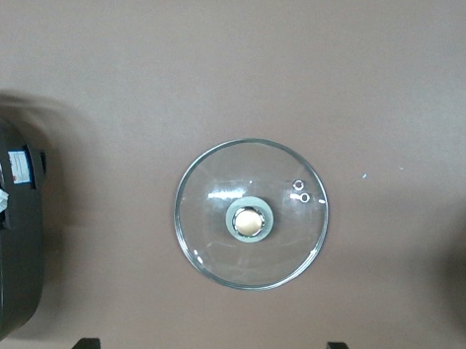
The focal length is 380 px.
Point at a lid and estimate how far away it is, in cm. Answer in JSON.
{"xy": [250, 214], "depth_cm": 54.2}
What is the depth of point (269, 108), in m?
0.574
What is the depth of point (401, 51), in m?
0.546
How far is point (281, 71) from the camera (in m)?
0.563
